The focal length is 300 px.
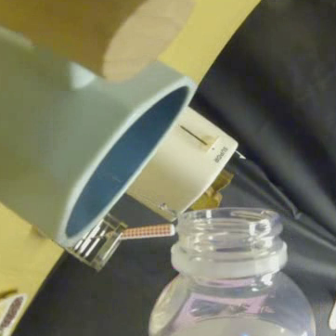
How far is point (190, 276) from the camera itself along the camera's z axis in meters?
0.094

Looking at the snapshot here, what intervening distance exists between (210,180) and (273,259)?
14.80 inches

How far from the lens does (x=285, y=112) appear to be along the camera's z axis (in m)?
0.977

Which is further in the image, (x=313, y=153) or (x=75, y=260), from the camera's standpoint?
(x=313, y=153)

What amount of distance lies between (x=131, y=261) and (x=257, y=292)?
0.743 m

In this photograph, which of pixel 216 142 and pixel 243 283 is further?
pixel 216 142

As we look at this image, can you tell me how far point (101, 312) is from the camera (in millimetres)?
669

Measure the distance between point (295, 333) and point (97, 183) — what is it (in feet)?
0.325

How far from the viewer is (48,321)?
617mm

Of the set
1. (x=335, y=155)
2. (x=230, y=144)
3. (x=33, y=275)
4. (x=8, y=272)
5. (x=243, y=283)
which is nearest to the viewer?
(x=243, y=283)

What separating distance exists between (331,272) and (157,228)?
1.086 metres

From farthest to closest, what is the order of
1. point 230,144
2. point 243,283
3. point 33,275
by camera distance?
point 230,144
point 33,275
point 243,283

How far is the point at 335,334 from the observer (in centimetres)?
87.2

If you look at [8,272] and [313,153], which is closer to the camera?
[8,272]

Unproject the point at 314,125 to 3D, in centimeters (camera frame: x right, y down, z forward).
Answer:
(48.2, -18.8, 95.2)

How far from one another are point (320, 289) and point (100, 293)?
0.846 meters

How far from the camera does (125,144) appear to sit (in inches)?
5.06

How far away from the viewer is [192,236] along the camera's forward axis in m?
0.097

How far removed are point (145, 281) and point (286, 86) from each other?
0.803 metres

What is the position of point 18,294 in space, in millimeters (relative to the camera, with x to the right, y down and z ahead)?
(-216, 176, 351)

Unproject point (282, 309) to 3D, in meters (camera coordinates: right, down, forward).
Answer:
(0.037, 0.053, 0.085)

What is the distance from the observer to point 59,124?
0.207 feet

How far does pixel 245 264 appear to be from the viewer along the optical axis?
0.087 meters
